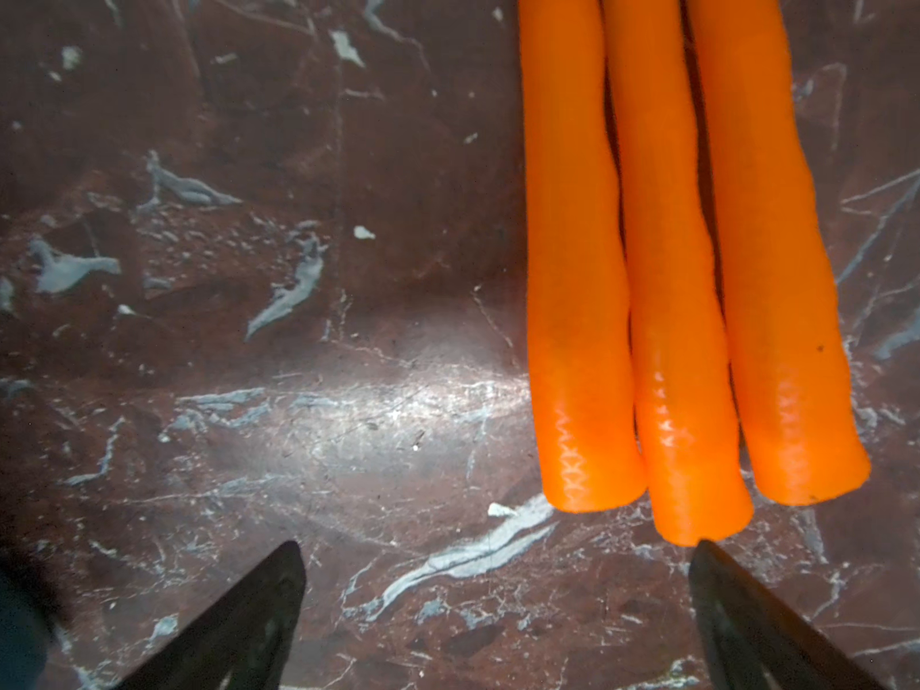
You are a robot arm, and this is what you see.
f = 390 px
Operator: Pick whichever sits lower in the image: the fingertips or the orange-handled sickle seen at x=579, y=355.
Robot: the fingertips
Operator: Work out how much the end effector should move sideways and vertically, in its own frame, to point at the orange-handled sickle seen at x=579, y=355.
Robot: right: 0.8 in and up: 1.5 in
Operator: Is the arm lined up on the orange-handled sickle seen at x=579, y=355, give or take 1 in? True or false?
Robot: false
